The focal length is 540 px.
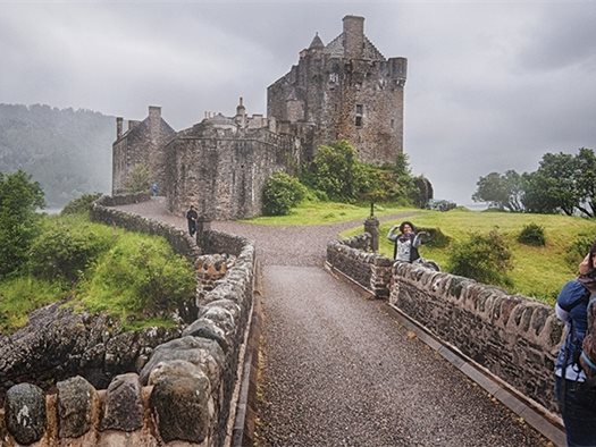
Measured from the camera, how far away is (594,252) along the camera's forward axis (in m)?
3.74

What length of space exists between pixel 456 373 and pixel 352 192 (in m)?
39.2

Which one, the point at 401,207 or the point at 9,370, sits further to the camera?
the point at 401,207

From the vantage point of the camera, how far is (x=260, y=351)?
27.6ft

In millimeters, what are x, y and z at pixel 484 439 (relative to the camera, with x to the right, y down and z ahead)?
(1824, 2119, 5350)

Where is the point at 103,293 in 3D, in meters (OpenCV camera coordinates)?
(-7.48, 2.69, 20.73)

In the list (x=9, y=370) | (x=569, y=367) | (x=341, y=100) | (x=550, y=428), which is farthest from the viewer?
(x=341, y=100)

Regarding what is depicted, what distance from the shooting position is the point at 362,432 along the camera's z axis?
18.3 feet

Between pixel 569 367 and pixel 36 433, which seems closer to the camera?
pixel 36 433

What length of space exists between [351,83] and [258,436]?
50829 millimetres

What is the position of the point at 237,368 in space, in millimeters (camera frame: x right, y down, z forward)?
(-694, 1666, 6230)

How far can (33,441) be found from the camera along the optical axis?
10.3 ft

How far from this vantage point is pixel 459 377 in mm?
7197

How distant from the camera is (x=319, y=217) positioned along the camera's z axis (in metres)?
33.8

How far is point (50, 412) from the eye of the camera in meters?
3.22

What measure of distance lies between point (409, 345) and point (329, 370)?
186 cm

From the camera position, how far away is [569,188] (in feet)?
153

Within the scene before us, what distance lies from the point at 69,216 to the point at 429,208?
30.9m

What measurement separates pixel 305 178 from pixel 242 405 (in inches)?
1544

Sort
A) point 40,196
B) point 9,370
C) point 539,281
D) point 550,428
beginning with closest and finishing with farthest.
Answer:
point 550,428, point 9,370, point 539,281, point 40,196

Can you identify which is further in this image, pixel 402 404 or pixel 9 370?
pixel 9 370

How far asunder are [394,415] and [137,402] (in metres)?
3.58

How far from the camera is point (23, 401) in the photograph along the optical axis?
316 cm
